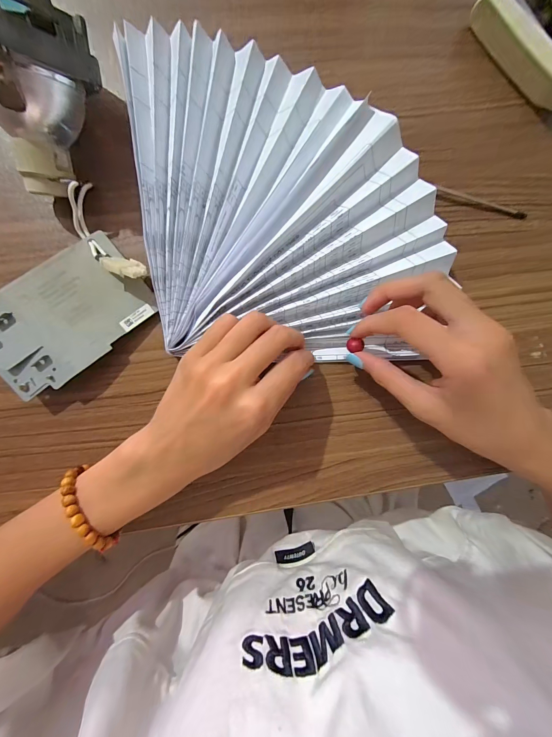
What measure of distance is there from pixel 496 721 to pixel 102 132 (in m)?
0.391

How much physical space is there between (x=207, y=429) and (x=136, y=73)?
0.747 feet

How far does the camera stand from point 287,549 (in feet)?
0.838

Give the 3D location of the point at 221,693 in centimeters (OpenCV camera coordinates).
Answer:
(-2.9, 17.4, 15.7)

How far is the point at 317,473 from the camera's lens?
0.737 feet

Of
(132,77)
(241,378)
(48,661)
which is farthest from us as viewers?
(48,661)

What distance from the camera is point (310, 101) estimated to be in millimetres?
201

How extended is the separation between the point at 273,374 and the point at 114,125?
0.209m

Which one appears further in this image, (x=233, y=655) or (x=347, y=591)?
(x=347, y=591)

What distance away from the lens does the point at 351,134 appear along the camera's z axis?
195 mm

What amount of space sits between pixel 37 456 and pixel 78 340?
0.094 m

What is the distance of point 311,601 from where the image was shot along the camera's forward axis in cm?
20.3

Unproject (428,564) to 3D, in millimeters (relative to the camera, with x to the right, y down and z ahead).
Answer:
(128, 164, 245)

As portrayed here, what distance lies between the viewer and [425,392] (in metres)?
0.173

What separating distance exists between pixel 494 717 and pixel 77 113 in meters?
0.381

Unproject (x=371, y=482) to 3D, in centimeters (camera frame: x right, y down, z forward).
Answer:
(7.5, 8.9, 22.9)

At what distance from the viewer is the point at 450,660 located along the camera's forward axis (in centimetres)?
14.7

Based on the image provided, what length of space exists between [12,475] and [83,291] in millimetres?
144

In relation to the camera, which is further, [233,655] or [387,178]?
[387,178]

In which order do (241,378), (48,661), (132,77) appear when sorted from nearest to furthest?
(241,378) → (132,77) → (48,661)

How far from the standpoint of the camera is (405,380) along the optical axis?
181mm

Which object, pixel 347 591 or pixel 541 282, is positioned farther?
pixel 541 282

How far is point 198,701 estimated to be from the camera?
158 mm
